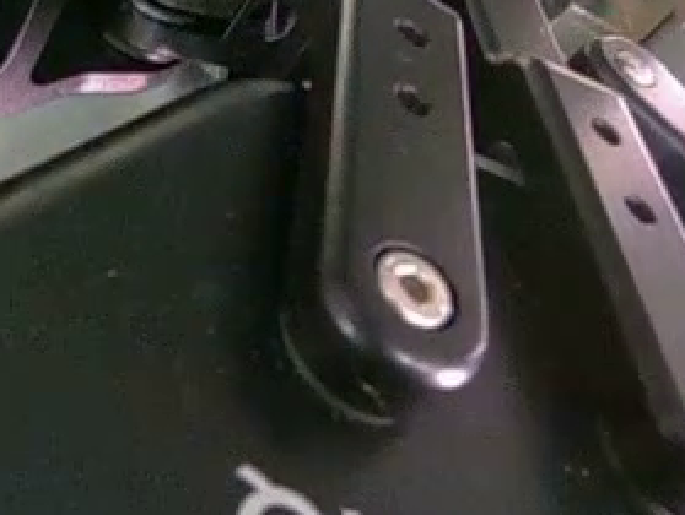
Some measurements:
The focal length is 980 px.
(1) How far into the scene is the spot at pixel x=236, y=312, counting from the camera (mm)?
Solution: Roughly 66mm from the viewpoint.
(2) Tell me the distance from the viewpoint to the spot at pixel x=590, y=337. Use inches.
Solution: 3.1in from the camera.
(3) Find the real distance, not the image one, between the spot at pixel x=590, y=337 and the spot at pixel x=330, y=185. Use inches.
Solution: Estimated: 0.9in.
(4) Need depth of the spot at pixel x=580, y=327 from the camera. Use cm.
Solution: The depth is 7.9cm.
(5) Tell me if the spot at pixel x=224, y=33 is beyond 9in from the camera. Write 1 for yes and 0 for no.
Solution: 0
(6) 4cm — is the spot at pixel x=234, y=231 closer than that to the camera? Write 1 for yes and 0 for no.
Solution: 0
